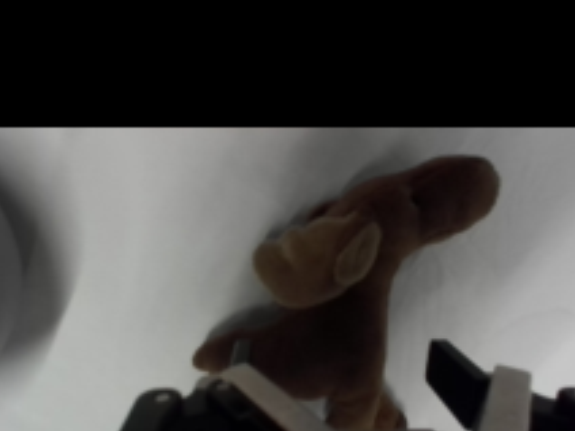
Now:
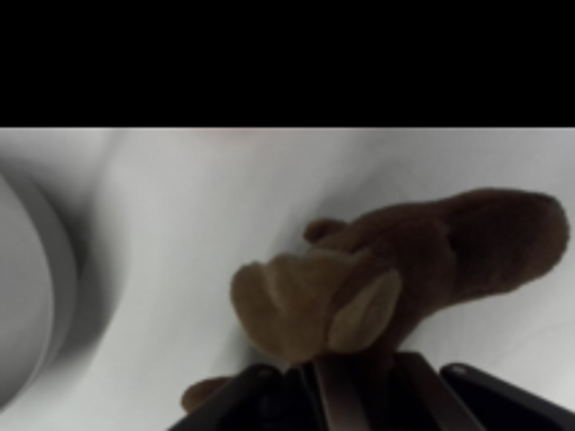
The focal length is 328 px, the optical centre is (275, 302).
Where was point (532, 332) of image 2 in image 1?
[513, 319]
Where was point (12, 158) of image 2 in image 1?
out of view
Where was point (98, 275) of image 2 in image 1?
[49, 259]
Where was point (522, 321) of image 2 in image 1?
[502, 308]
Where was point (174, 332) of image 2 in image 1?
[136, 319]
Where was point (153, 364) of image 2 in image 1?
[115, 353]
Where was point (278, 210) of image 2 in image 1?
[241, 188]
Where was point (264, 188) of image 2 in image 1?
[225, 163]
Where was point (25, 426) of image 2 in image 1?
out of view
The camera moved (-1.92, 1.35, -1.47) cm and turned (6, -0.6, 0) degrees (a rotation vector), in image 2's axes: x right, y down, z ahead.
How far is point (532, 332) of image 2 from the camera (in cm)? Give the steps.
Match in image 1: (513, 319)
Lens distortion: small
With the camera's turn undone = (513, 319) rotated by (-6, 0.6, 0) degrees = (521, 354)
Disparity in y = 354 − 332 = 22 px
Pixels from centre = 354 − 302 = 52 px
Depth = (focal length × move down − pixels from centre × move ahead) / disparity = (328 × 1.35 − 52 × (-1.47)) / 22 = (442.8 − (-76.44)) / 22 = 519.24 / 22 = 23.6 cm
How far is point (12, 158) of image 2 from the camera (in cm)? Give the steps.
Match in image 1: out of view, so can't triangulate
Depth ≈ 20.3 cm
